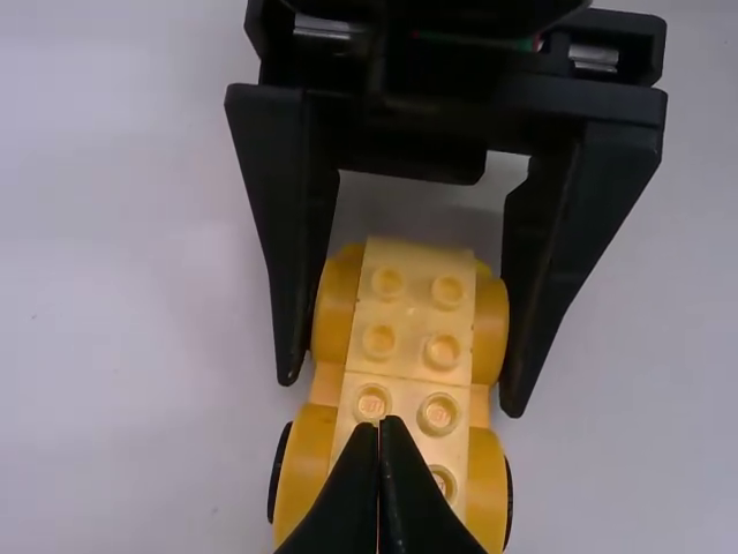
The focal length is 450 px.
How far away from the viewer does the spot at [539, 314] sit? 11.3 cm
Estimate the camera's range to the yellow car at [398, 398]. 10.8 cm
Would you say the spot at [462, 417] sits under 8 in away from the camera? yes
